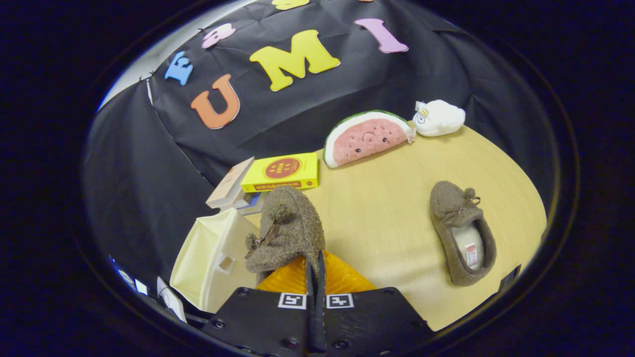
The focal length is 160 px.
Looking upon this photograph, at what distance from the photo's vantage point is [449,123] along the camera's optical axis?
35.8 centimetres

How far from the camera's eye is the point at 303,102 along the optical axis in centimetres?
65.9

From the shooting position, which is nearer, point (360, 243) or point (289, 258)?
point (289, 258)

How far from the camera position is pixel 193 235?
11.39 inches

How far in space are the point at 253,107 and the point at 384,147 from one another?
2.124 feet

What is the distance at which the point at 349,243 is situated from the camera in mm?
312

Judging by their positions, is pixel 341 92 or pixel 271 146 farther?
pixel 271 146

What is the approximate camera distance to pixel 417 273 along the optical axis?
19.5 cm

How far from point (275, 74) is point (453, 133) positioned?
32.09 inches

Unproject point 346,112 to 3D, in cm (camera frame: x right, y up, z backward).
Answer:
(11.3, 37.0, -69.0)

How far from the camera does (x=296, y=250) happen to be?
0.118 m

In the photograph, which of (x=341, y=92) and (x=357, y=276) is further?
(x=341, y=92)

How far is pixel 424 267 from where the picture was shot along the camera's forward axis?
0.199 m

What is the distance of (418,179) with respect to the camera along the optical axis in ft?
1.181

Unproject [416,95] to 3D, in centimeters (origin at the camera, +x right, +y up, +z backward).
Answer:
(48.0, 50.0, -59.0)

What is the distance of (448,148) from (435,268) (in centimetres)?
42.1

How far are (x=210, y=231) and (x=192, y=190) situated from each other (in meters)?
0.694

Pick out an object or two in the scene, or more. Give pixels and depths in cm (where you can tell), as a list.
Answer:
- cream storage box (208, 258)
- white plush (439, 118): 36.8 cm
- brown fuzzy shoe (285, 229)
- yellow book (283, 172): 51.6 cm
- wooden table (387, 208): 34.1 cm
- watermelon-slice plush (368, 136): 45.6 cm
